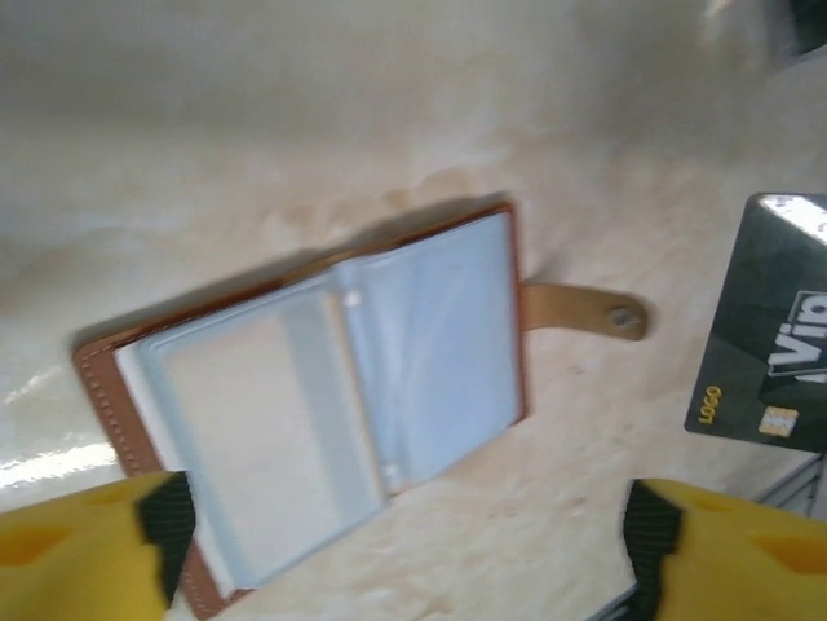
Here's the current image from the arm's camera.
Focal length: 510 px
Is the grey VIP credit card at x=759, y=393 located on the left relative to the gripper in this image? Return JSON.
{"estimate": false}

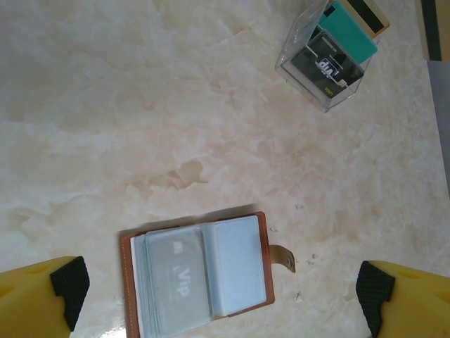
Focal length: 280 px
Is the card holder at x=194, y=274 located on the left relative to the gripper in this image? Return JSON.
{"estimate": true}

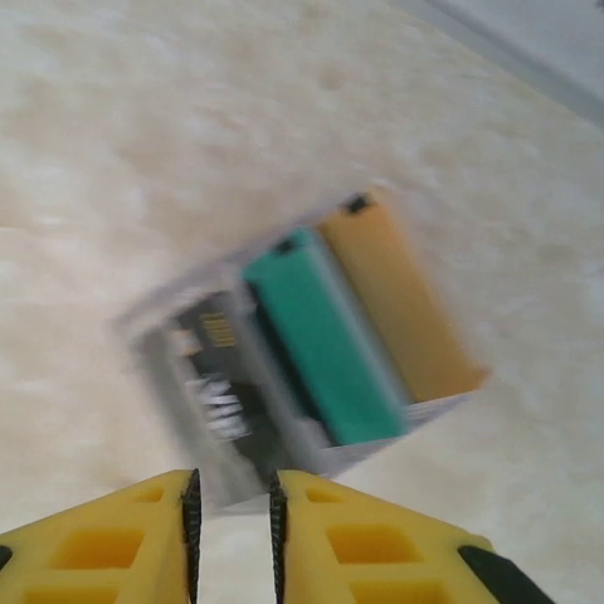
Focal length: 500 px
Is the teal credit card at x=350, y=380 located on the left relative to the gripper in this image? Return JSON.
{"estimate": false}

